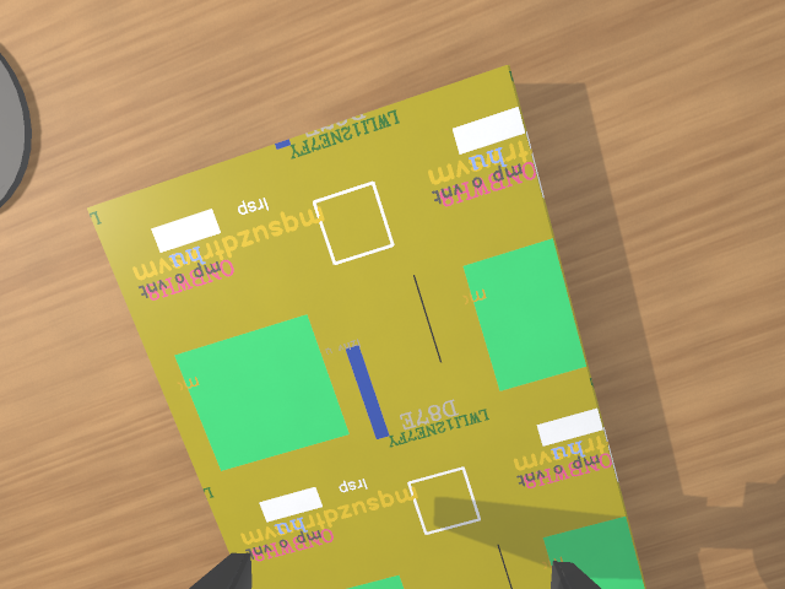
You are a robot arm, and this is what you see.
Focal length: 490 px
Question: Which way, up or down in its own camera frame, should the end effector shift to point directly at the book?
Answer: Up

Question: Pixel <659, 102> closer than 9.3 cm to the fingertips? Answer yes or no.
Answer: No

Question: Sideways adjustment for the book? A rough figure will do.
Answer: Left 1 cm

Question: Compute the displacement from the fingertips to pixel <38, 114> in the end-effector frame. A rough figure will do.
Answer: Left 16 cm, up 15 cm, forward 8 cm

